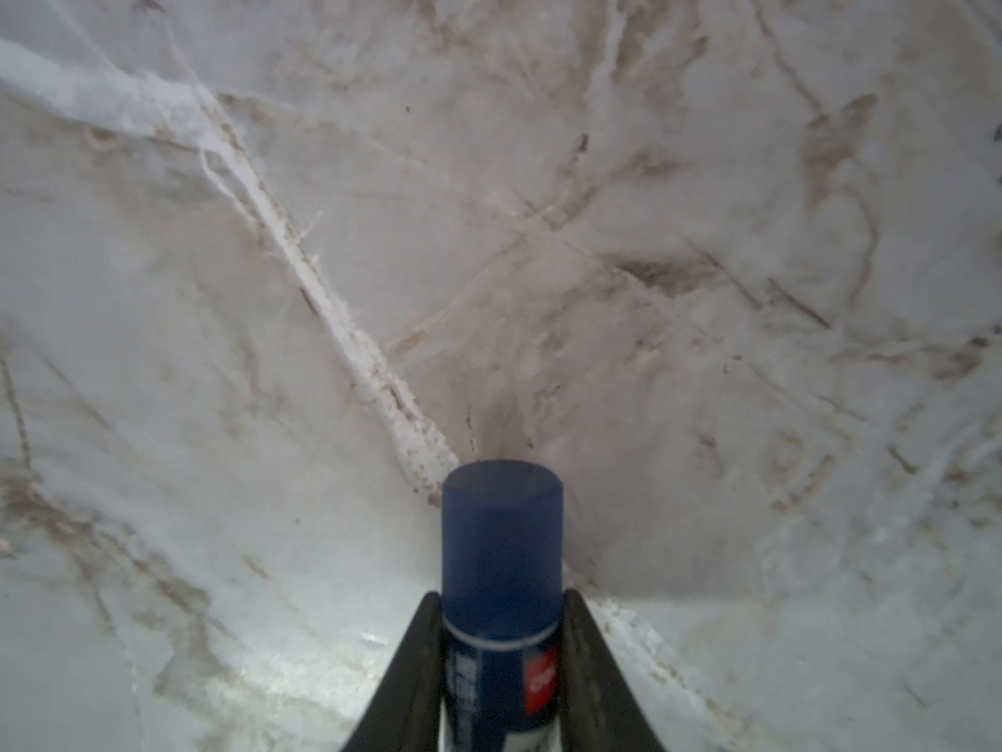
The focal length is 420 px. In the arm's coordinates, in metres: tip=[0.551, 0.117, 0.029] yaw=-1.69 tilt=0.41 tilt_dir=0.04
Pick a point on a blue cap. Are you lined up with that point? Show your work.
Blue cap: pixel (525, 565)
Spot straight below the gripper: (497, 613)
Offset right in the picture ≈ 0.006 m
Offset up in the picture ≈ 0.020 m
Picture right, in the arm's axes = (cos(yaw), sin(yaw)) = (cos(-1.69), sin(-1.69)) = (-0.119, -0.993)
Picture up, in the arm's axes = (-sin(yaw), cos(yaw)) = (0.993, -0.119)
Move = offset right * picture right + offset up * picture up = 0.006 * (-0.119, -0.993) + 0.020 * (0.993, -0.119) = (0.019, -0.008) m
New position = tip + move = (0.551, 0.117) + (0.019, -0.008) = (0.570, 0.109) m
Distance to move = sqrt(0.019^2 + (-0.008)^2) = 0.021 m
Lined up (within 0.02 m)? 0.021 >= 0.02, so no
